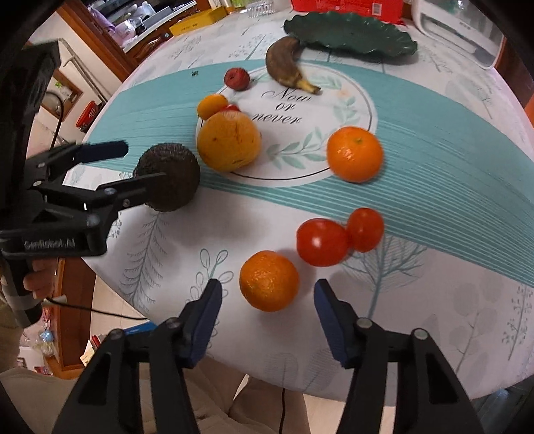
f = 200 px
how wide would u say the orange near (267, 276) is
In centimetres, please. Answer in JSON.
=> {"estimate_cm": 3.9}
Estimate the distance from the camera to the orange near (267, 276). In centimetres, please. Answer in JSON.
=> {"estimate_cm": 12.1}
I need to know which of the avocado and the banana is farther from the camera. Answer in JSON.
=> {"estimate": "banana"}
